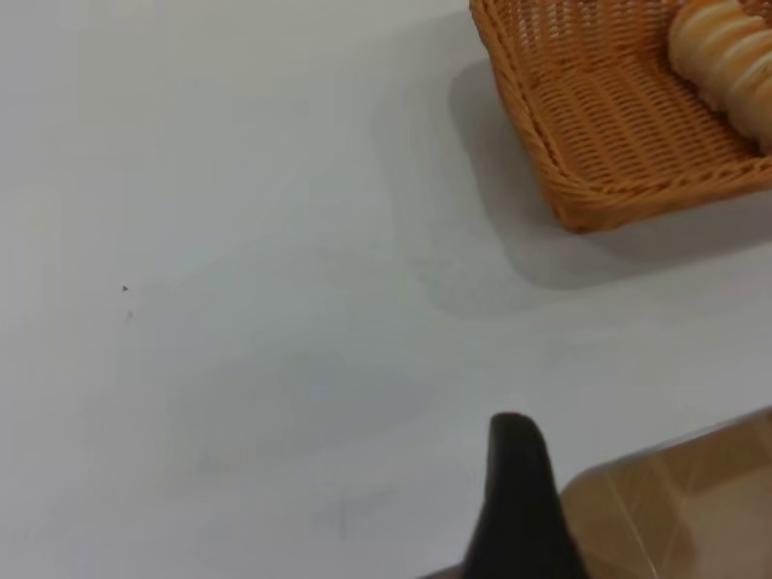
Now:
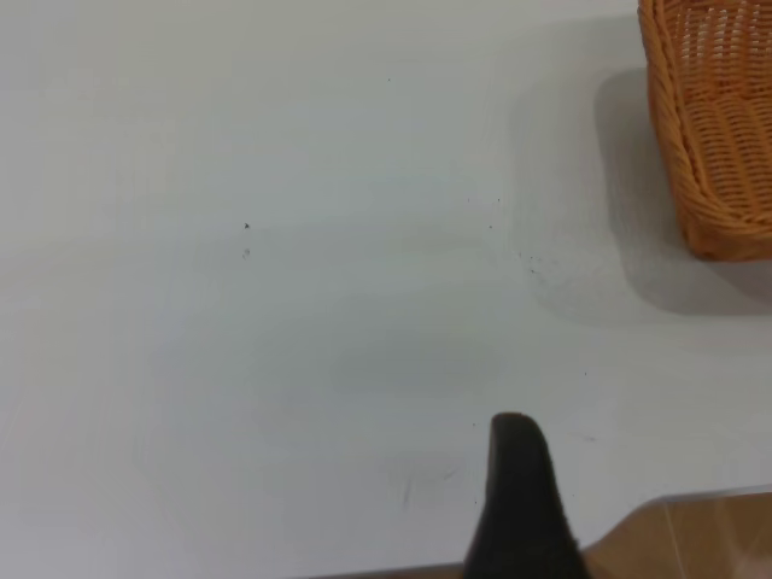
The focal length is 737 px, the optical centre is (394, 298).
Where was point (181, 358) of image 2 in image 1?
[78, 438]
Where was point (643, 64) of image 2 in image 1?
[486, 56]
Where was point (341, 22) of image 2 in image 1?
[183, 58]
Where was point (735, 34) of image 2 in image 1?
[566, 12]
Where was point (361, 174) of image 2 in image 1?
[233, 209]
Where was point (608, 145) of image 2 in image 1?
[470, 138]
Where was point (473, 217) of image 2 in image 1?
[354, 233]
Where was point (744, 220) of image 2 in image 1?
[605, 191]
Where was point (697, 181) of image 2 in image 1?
[555, 163]
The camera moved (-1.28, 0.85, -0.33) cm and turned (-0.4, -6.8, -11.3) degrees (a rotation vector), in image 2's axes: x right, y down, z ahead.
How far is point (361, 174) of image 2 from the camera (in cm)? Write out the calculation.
Same point in image 1: (233, 209)
Lens distortion: small
With the camera's turn undone = (233, 209) rotated by (0.4, 6.8, 11.3) degrees = (343, 185)
Parallax in x = 343 - 361 = -18 px
Pixels from centre = 343 - 394 = -51 px
Depth = (focal length · move right - pixels from centre · move ahead) / parallax = (737 · (-1.28) - (-51) · (-0.33)) / (-18) = (-943.36 - 16.83) / (-18) = -960.19 / (-18) = 53.3 cm
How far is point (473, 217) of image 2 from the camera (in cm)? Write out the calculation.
Same point in image 1: (354, 233)
Lens distortion: small
With the camera's turn undone = (354, 233) rotated by (0.4, 6.8, 11.3) degrees = (455, 230)
Parallax in x = 455 - 473 = -18 px
Pixels from centre = 455 - 394 = 61 px
Depth = (focal length · move right - pixels from centre · move ahead) / parallax = (737 · (-1.28) - 61 · (-0.33)) / (-18) = (-943.36 - (-20.13)) / (-18) = -923.23 / (-18) = 51.3 cm
